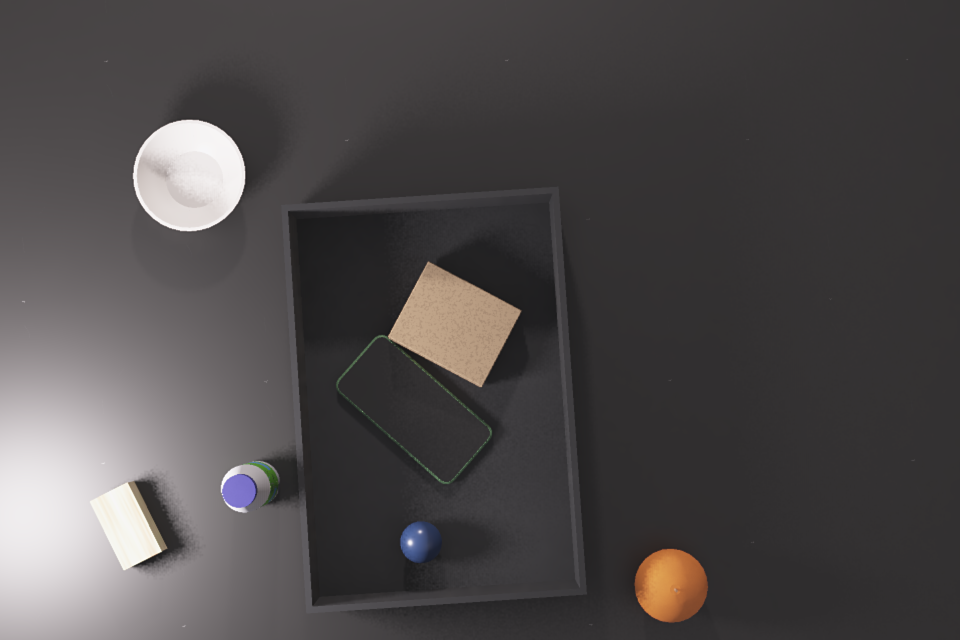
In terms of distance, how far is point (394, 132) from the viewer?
158.2 centimetres

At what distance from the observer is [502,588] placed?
1.527m

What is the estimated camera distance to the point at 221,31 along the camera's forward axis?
1586 millimetres

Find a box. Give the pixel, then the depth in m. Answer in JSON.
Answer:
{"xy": [454, 324], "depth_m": 1.539}

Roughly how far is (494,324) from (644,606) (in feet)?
0.992

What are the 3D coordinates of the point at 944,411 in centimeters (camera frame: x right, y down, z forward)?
(45.4, 8.9, 157.1)

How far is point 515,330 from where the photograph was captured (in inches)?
61.83

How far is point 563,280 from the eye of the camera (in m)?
1.501

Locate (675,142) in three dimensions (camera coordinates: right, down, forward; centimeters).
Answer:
(19.2, -17.5, 158.2)

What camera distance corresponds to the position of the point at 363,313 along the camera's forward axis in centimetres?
157.1

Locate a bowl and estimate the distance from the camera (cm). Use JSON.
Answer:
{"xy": [189, 175], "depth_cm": 157.5}

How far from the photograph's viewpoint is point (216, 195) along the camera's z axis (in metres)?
1.575

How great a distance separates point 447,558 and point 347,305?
26.5 centimetres

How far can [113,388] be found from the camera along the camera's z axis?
157.0cm

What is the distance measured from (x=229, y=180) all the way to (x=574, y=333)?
1.210 feet

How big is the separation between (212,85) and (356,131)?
5.87 inches
